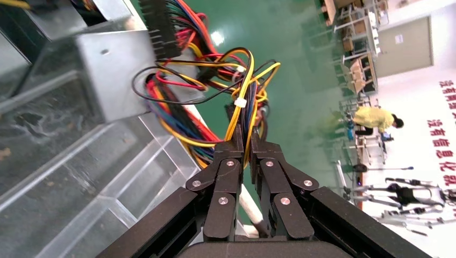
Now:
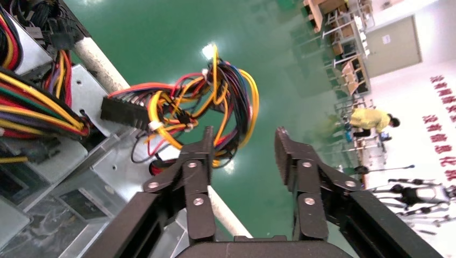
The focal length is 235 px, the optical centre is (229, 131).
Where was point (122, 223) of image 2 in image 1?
on the gripper
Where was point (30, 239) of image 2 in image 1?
[28, 135]
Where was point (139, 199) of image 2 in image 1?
on the gripper
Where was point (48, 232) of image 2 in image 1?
[45, 132]
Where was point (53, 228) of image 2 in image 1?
[50, 130]
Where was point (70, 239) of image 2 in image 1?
[66, 146]
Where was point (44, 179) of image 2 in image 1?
[42, 34]
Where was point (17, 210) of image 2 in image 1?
[15, 48]
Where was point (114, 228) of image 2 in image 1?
on the gripper
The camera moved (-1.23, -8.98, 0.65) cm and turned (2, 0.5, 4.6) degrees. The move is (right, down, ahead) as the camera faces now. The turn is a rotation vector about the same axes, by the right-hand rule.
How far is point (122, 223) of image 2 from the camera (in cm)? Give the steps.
Same point in image 1: it moves with the camera, so can't triangulate
Estimated depth ≈ 8.1 cm
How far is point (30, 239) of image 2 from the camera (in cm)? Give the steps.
Same point in image 1: (28, 135)
Lens distortion: small
With the camera's turn undone = (28, 135) rotated by (-2, -0.5, -4.6) degrees = (25, 160)
Disparity in y = 160 - 239 = -79 px
Pixels from centre = 160 - 131 = 29 px
Depth = (focal length · move down - pixels from centre · move ahead) / disparity = (235 · (-8.98) - 29 · 0.65) / (-79) = (-2110.3 - 18.85) / (-79) = -2129.15 / (-79) = 27.0 cm
